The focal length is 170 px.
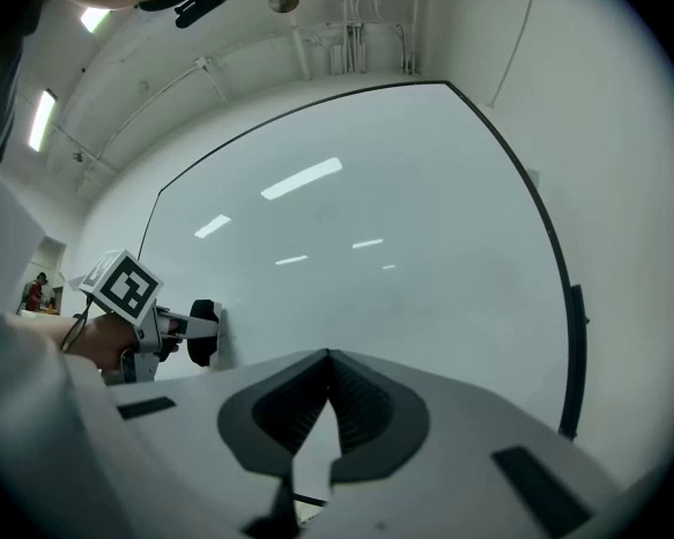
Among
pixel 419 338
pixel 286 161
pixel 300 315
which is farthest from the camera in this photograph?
pixel 286 161

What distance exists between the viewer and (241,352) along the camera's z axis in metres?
0.246

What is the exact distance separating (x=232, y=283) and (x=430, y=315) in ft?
1.028

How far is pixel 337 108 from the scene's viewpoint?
0.349 metres

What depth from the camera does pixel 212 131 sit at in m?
0.970

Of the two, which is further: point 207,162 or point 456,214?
point 207,162

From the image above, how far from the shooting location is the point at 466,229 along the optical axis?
208 mm

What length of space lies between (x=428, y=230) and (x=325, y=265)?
0.152m

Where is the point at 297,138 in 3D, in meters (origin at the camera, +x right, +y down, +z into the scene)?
(-0.092, -0.312, 0.347)

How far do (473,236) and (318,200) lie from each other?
0.797ft

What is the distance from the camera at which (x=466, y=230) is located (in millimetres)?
208

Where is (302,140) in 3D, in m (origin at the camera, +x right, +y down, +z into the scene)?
(-0.079, -0.297, 0.340)

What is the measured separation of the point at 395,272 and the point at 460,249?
0.095m

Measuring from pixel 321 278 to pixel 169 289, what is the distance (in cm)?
42.4

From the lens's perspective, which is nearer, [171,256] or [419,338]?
[419,338]

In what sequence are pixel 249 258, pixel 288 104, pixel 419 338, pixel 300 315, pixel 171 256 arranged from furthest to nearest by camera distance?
pixel 288 104, pixel 171 256, pixel 249 258, pixel 300 315, pixel 419 338

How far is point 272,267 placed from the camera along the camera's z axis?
0.269 meters

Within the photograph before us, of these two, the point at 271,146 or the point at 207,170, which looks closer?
the point at 271,146

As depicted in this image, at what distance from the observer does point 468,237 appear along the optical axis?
20.5 cm

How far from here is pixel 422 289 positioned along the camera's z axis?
0.207 m

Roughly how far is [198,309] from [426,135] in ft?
1.741

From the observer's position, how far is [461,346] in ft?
0.583

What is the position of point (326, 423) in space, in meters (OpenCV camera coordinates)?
(-0.012, 0.202, 0.186)
